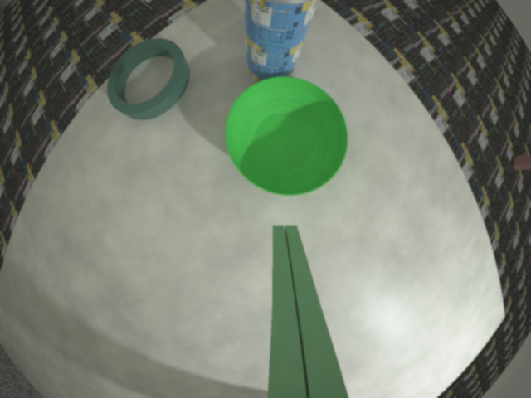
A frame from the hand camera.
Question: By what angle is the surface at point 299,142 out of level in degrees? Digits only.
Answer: 0

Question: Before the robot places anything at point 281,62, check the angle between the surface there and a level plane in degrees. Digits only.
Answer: 90

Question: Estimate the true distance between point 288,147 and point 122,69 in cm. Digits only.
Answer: 22.2

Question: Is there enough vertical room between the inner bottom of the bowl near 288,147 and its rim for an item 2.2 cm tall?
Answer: yes

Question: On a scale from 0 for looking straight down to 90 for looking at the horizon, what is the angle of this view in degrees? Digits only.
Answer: 4

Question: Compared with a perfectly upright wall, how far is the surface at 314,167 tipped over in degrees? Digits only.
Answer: 52

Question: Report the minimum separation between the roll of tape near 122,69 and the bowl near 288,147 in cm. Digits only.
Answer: 7.0

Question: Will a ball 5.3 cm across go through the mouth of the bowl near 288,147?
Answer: yes

